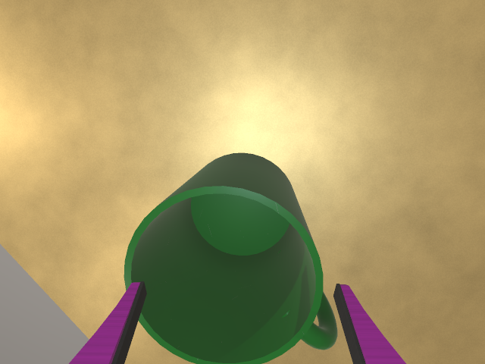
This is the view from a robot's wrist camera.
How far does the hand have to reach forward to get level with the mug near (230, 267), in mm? The mug near (230, 267): 70mm.
